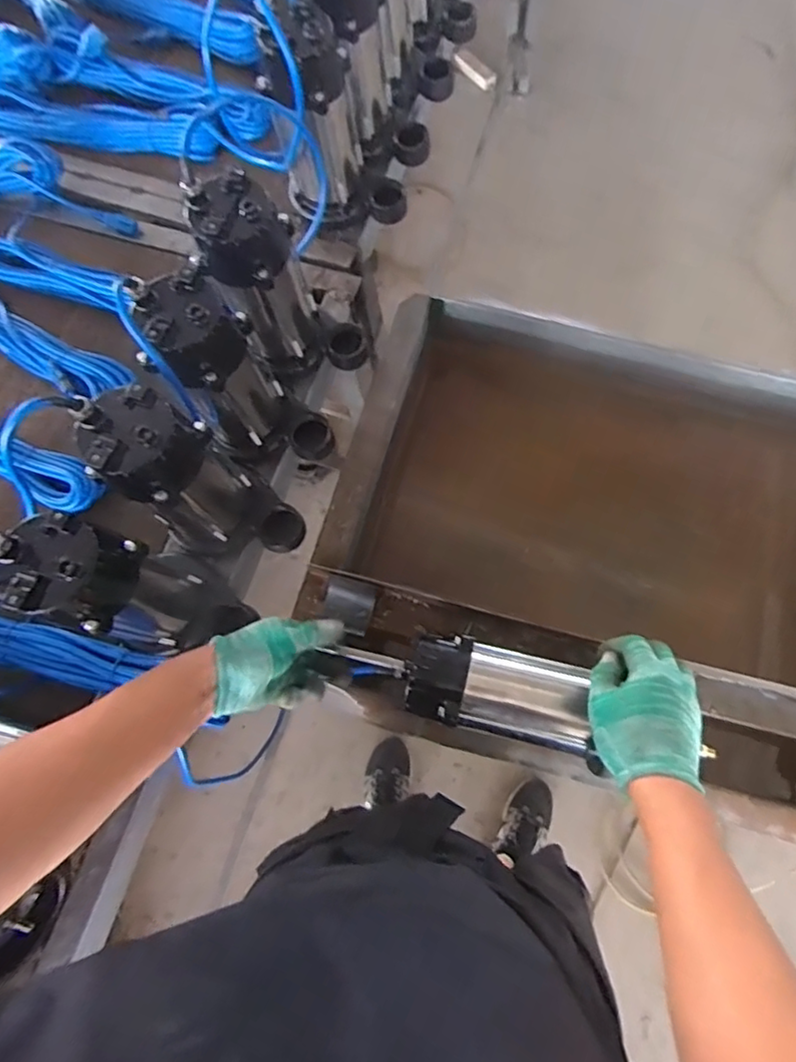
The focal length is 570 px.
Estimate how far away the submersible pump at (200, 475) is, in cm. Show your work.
Opposite edges: (91, 400), (282, 553)
True span ≈ 26.0 cm
Span in pixels = √((282 - 91)² + (553 - 400)²) = 245 px
Distance = focal length × true span / span in pixels = 570 × 26.0 / 245 = 60.5 cm
